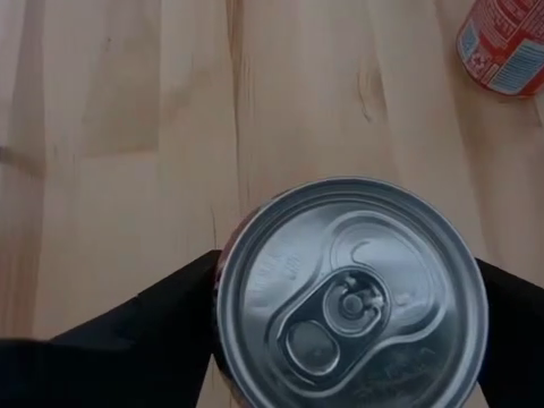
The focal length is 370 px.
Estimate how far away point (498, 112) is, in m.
0.223
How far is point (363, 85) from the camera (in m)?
0.228
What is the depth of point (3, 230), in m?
0.205
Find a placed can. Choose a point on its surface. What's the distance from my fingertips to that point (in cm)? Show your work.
Where the fingertips would meet: pixel (335, 271), depth: about 11.0 cm
Placed can: pixel (353, 306), depth: about 7.6 cm
Ahead = object depth - fingertip depth = 7.6 - 11.0 = -3.4 cm
Right of the fingertips: about 0.1 cm
Down from the fingertips: about 0.2 cm
Straight-line distance = sqrt(ahead^2 + right^2 + down^2) = sqrt((-3.4)^2 + 0.1^2 + 0.2^2) = 3.4 cm
